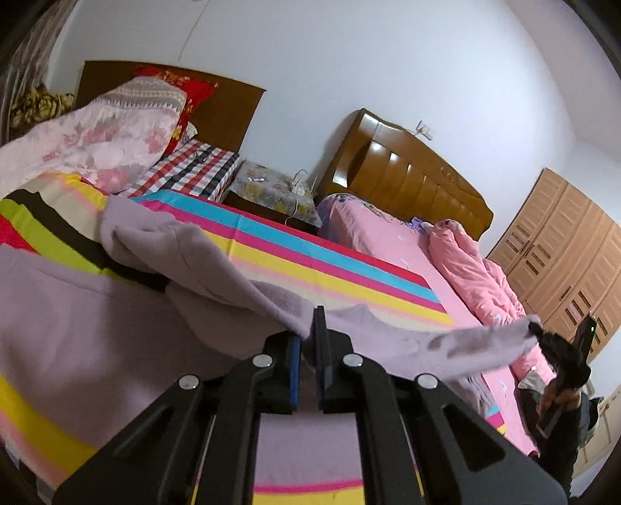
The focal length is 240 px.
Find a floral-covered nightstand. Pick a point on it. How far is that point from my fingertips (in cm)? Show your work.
Where the fingertips would meet: pixel (309, 318), depth ≈ 13.1 cm
Floral-covered nightstand: pixel (259, 190), depth ≈ 120.1 cm
Forward = object depth - fingertip depth = 120.1 - 13.1 = 107.0 cm
Right of the fingertips ≈ -25.9 cm
Down from the fingertips ≈ -37.9 cm
Distance = √(forward² + right² + down²) = √(107.0² + (-25.9)² + (-37.9)²) = 116.4 cm
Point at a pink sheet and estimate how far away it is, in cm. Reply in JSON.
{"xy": [359, 227], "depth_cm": 114.2}
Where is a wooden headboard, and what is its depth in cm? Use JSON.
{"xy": [380, 164], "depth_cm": 145.8}
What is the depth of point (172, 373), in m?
0.19
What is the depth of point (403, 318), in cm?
48.3
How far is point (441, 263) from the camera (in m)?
1.20
